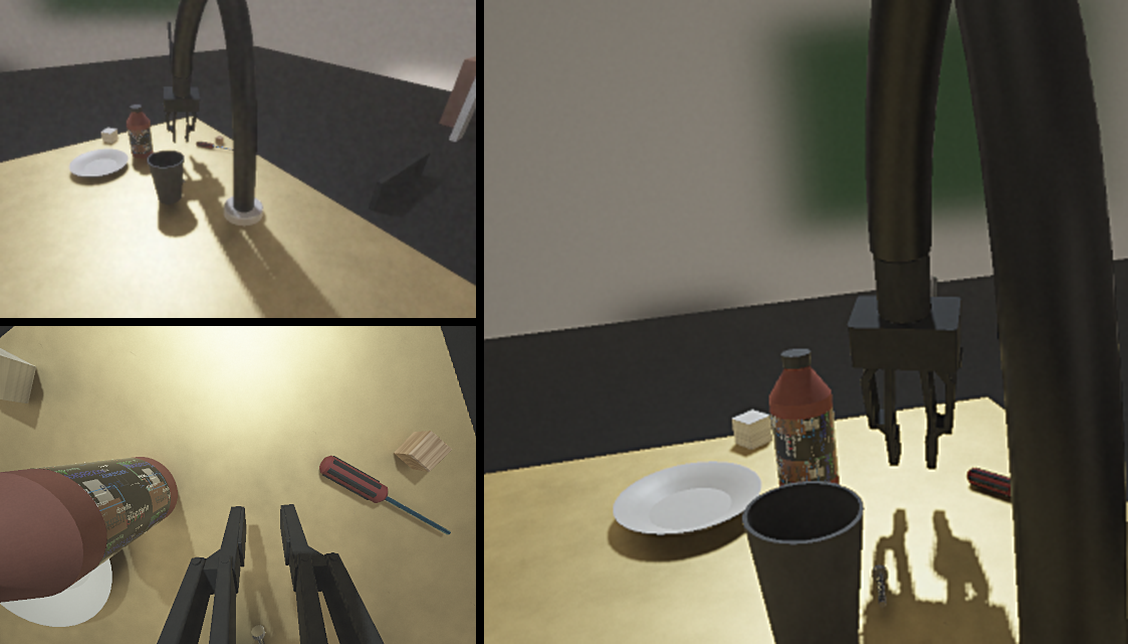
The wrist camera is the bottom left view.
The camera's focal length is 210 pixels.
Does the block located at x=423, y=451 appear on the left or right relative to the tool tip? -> right
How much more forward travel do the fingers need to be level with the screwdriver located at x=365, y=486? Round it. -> 0.02 m
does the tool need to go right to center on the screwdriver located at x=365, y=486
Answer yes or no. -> yes
